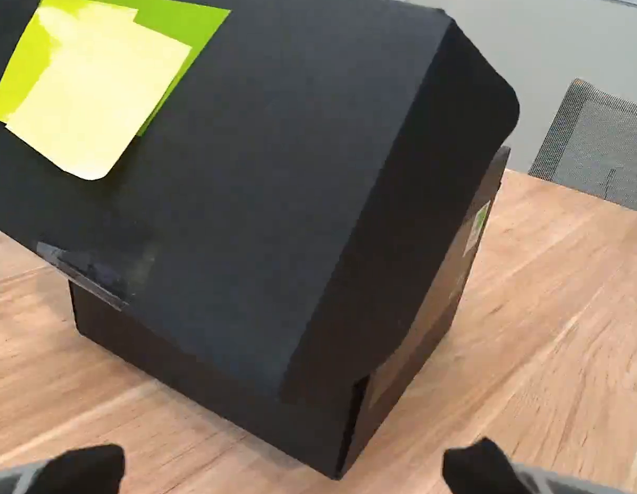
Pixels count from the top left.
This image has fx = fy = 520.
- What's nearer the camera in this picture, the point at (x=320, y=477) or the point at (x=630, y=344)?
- The point at (x=320, y=477)
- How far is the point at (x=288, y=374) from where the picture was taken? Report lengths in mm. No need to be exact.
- 171mm
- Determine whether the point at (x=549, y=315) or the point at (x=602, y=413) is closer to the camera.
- The point at (x=602, y=413)
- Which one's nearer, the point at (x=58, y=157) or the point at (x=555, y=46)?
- The point at (x=58, y=157)
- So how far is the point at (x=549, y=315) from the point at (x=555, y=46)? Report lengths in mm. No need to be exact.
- 2405mm
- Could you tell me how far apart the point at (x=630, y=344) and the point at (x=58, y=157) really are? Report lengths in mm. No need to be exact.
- 481mm
